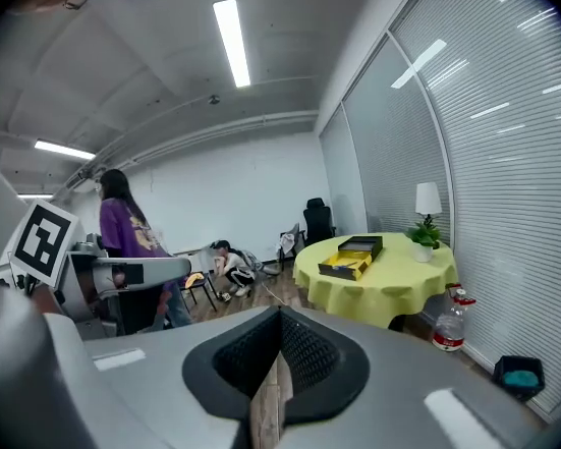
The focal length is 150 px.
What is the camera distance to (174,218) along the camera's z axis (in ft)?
9.715

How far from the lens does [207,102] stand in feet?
7.509

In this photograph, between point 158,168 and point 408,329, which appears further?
point 158,168

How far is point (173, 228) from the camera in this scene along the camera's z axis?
296.8cm

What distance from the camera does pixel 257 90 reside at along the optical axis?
222.4cm

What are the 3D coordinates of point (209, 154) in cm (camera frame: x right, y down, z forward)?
(-150.2, -148.7, 292.7)

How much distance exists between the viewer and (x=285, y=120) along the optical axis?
2529 millimetres

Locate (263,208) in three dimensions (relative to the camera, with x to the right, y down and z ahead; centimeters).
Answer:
(-34.5, -32.4, 303.8)

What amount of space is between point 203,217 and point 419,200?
3323 millimetres

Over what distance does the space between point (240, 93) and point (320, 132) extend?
1623mm

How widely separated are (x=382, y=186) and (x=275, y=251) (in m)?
2.289

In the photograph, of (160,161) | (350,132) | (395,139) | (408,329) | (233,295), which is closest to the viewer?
(408,329)

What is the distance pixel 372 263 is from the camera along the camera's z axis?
712 mm

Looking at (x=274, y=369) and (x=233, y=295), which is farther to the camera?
(x=233, y=295)

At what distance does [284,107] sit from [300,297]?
339.8 cm

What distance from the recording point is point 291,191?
301.7 centimetres

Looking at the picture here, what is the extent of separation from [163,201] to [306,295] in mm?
3445

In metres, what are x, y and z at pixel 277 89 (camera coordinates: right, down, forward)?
(-0.057, -2.450, 2.265)

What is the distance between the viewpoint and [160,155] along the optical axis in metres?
2.544

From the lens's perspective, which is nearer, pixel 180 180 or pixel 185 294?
pixel 185 294

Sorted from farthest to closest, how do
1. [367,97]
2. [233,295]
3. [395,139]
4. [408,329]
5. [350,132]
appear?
[233,295]
[350,132]
[367,97]
[395,139]
[408,329]

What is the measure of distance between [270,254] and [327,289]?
2.525 meters

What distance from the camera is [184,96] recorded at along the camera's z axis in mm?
2185
